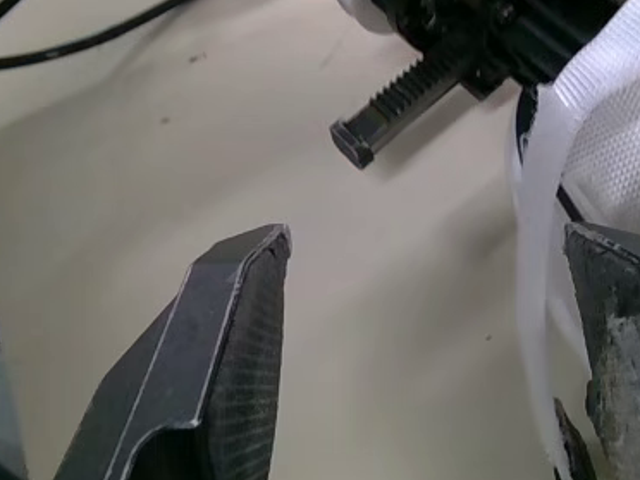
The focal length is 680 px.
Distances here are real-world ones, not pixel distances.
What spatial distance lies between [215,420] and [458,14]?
12.8 centimetres

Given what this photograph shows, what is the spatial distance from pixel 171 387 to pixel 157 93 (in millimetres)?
207

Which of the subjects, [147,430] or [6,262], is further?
[6,262]

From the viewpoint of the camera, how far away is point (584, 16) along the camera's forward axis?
149mm

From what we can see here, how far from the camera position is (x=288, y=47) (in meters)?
0.246

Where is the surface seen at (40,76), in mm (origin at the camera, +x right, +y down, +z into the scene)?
(-116, -68, 286)

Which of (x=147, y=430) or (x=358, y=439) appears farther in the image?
(x=358, y=439)

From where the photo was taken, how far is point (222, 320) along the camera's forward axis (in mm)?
74

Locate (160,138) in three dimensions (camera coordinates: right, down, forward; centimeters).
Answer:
(-5.6, -3.6, 24.2)

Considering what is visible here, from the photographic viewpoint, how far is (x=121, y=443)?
0.063 m

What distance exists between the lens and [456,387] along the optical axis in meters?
0.159

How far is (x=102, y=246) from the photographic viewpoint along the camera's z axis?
22.4cm

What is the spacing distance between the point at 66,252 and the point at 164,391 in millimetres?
175

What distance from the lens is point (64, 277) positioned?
22.2 cm

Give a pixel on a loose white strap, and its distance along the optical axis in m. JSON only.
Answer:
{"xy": [547, 190], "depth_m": 0.098}

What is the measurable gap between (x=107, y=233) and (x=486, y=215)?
0.123 metres

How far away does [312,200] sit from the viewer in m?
0.204

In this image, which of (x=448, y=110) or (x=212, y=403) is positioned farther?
(x=448, y=110)
